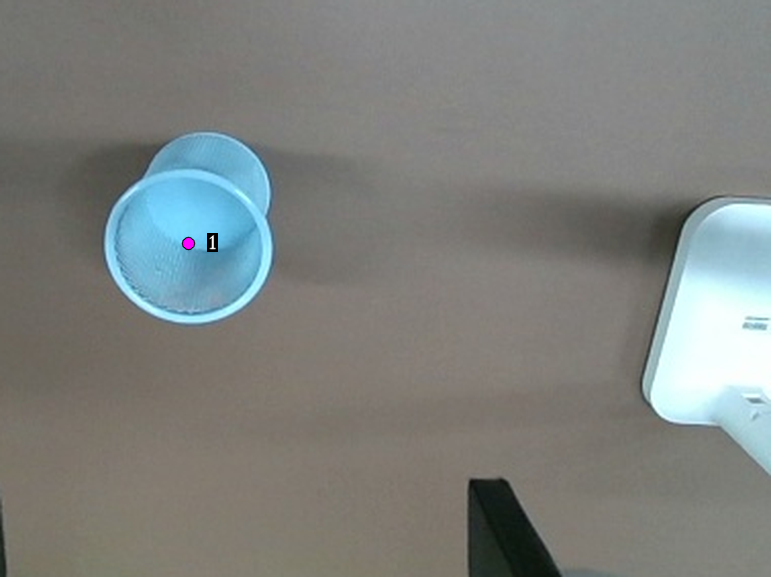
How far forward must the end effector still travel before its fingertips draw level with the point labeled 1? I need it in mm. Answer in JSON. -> {"answer_mm": 357}
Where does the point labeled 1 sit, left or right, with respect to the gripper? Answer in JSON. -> {"answer": "left"}
